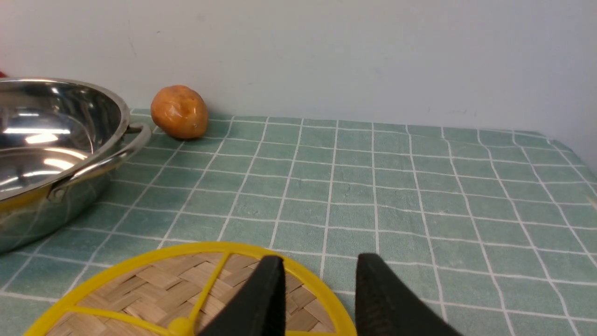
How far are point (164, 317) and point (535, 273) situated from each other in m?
0.275

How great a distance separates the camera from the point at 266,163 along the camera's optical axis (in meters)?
0.464

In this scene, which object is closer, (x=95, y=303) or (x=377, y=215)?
(x=95, y=303)

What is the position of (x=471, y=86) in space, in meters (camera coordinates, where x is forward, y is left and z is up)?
(0.500, -0.193, 0.106)

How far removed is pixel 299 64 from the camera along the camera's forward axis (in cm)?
51.0

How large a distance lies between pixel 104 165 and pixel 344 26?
294mm

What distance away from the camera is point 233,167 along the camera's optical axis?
1.490ft

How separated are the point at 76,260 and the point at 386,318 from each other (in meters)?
0.311

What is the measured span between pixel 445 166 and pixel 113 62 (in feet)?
1.395

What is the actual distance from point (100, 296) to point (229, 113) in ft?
1.057

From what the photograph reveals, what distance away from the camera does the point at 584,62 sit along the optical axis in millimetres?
469

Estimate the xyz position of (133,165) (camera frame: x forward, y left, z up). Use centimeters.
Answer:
(45.2, 18.6, 1.1)

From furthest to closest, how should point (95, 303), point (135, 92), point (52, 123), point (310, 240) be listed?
point (135, 92) → point (52, 123) → point (310, 240) → point (95, 303)

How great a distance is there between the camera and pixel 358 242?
14.06 inches

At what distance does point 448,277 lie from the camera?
1.071ft

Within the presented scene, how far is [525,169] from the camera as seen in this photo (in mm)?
456

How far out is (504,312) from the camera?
0.299 metres

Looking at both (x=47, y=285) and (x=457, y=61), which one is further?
(x=457, y=61)

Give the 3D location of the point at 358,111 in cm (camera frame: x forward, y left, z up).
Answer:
(53.9, -6.6, 8.2)

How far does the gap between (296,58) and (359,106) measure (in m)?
0.100

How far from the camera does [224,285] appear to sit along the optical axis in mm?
297

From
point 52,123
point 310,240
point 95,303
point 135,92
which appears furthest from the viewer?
point 135,92
